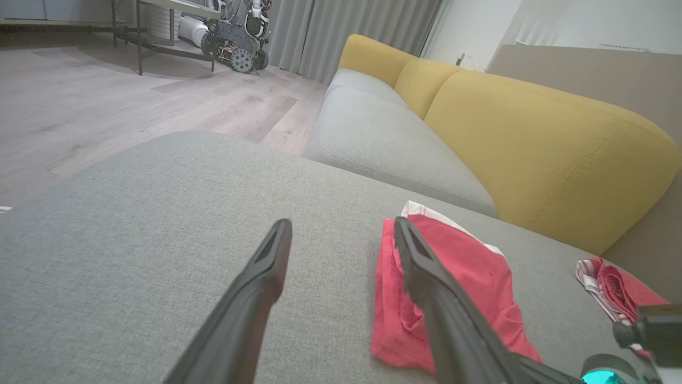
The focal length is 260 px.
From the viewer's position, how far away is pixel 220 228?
0.264 metres

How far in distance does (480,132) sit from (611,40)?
90.8 centimetres

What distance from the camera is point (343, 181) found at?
0.443 m

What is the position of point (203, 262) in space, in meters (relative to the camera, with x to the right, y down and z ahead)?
(-0.120, 0.051, 0.226)

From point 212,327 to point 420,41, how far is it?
12.684 feet

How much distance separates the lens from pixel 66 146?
828 mm

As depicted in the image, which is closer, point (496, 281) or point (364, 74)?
point (496, 281)

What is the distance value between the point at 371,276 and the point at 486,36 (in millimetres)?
2178

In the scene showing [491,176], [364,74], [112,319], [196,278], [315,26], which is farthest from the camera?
[315,26]

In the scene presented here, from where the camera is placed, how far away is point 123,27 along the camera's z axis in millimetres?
1919

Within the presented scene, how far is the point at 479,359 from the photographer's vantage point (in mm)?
56

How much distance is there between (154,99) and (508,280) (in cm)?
169.8

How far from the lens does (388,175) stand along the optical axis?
0.655m

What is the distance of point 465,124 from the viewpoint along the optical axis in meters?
1.126

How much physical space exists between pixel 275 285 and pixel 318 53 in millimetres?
3740

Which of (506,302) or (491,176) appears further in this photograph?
(491,176)

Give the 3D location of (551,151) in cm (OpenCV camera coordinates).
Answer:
(55.2, -13.9, 66.8)

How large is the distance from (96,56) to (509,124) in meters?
2.351

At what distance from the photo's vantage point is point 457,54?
215.5 centimetres

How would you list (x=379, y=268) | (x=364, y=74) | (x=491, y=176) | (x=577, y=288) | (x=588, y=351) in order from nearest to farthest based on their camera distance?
(x=379, y=268) < (x=588, y=351) < (x=577, y=288) < (x=491, y=176) < (x=364, y=74)

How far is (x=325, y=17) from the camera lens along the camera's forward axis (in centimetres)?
307.4

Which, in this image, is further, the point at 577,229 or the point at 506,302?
the point at 577,229

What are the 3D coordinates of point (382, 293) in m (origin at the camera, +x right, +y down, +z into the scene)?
(0.037, 0.078, 0.228)
